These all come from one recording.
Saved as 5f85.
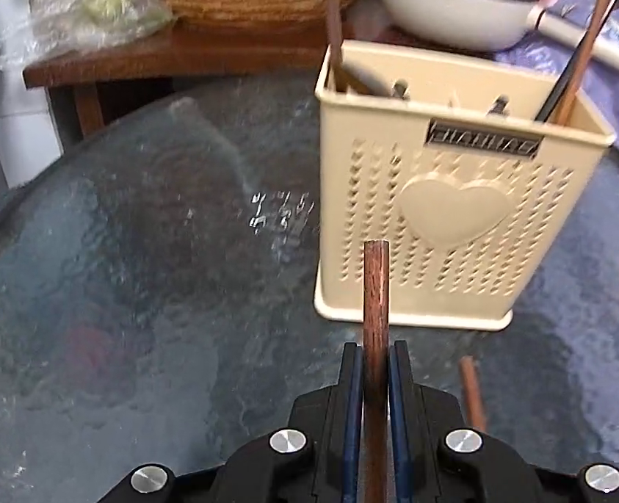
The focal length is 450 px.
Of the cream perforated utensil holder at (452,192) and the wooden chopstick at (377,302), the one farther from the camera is the cream perforated utensil holder.
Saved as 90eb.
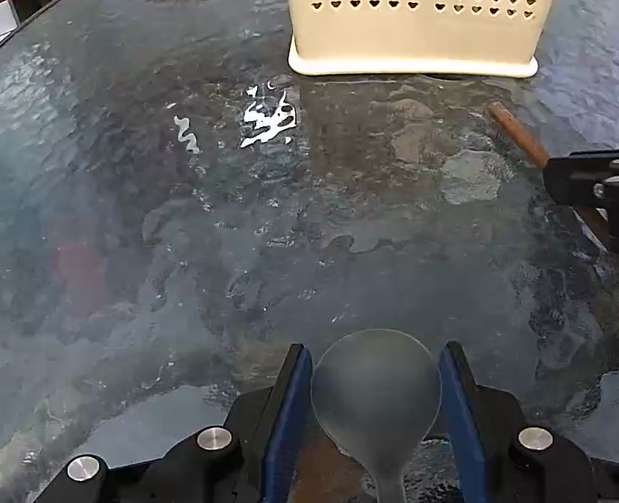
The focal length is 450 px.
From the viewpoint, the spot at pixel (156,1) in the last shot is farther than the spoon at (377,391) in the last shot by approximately 18cm.
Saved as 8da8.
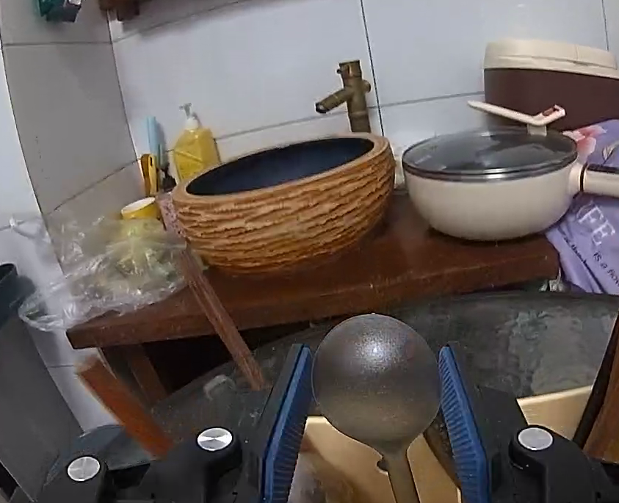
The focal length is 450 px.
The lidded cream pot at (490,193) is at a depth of 56cm.
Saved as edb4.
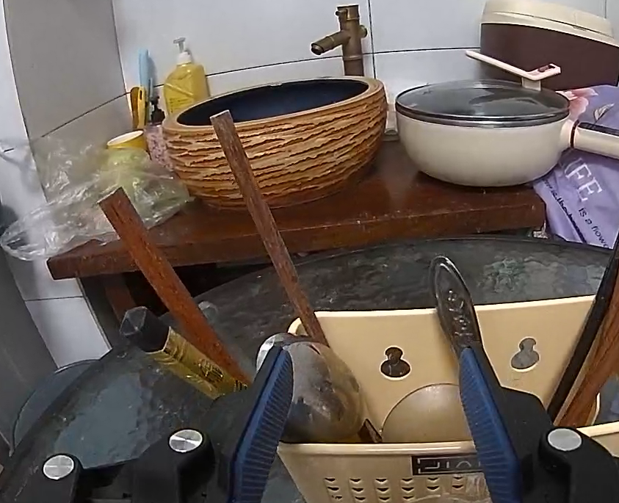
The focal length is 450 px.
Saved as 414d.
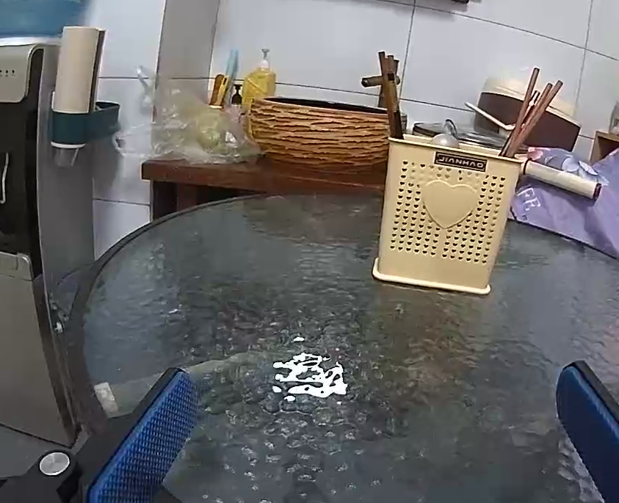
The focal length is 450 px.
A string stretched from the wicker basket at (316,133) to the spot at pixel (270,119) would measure 11cm.
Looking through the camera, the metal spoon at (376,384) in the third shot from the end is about 11cm away.
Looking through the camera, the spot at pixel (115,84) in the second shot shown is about 24cm away.
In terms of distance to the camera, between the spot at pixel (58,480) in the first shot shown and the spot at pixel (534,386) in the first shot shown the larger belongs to the spot at pixel (534,386) in the first shot shown.
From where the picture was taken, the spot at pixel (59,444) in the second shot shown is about 13cm away.
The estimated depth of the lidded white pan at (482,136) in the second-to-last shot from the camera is 56cm.
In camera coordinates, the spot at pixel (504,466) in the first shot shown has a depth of 7cm.
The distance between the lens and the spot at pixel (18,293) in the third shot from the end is 66cm.
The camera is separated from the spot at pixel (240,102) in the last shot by 120cm.
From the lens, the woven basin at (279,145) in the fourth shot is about 60cm away.
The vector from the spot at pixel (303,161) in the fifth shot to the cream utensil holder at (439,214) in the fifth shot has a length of 57cm.
